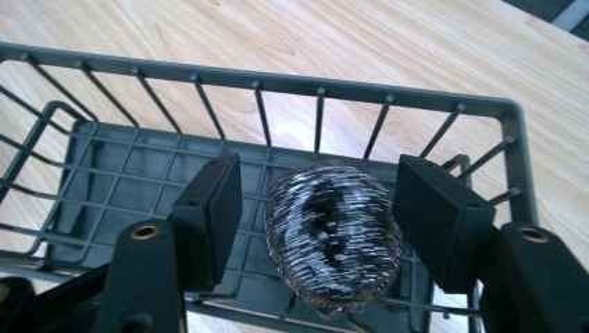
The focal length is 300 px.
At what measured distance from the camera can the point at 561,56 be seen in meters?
0.25

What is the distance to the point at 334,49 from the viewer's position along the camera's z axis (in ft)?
0.85

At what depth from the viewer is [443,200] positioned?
0.07 m

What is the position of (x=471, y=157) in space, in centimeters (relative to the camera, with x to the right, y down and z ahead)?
(12.6, -0.6, 21.4)

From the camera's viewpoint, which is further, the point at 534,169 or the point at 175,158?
the point at 534,169

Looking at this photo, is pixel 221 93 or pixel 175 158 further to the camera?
pixel 221 93

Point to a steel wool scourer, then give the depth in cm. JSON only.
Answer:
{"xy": [335, 235], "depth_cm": 9.5}

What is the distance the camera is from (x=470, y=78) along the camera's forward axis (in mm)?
242

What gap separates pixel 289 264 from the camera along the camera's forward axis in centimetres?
9.8

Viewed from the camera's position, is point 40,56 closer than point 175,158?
Yes

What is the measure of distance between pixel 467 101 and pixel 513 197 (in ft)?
0.12

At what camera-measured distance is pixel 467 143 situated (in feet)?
0.72

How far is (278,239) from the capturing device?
0.333 feet

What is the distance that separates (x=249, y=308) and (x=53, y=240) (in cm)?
11.5

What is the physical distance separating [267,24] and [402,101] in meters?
0.20

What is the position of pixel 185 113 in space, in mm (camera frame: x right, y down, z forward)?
(-86, -42, 240)

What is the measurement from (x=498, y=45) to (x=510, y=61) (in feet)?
0.06

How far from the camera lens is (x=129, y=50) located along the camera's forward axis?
0.27 meters
